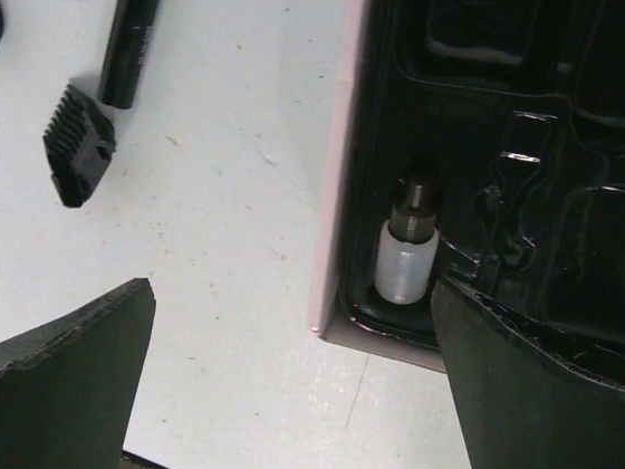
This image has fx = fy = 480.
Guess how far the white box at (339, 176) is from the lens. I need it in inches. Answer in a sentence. Along the camera's viewing axis, the white box at (339, 176) is 6.5 inches out.
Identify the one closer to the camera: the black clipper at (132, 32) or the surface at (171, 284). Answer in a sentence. Between the black clipper at (132, 32) and the surface at (171, 284), the one that comes first in depth is the black clipper at (132, 32).
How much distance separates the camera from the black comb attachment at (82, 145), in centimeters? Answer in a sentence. Seen from the camera, the black comb attachment at (82, 145) lies at a depth of 25.6 centimeters.
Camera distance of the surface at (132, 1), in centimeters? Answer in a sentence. Relative to the camera, the surface at (132, 1) sits at a depth of 21.4 centimeters.
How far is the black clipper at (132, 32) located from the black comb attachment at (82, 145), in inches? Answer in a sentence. The Euclidean distance from the black clipper at (132, 32) to the black comb attachment at (82, 145) measures 2.8 inches.
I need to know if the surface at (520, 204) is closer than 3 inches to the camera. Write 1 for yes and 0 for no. 0
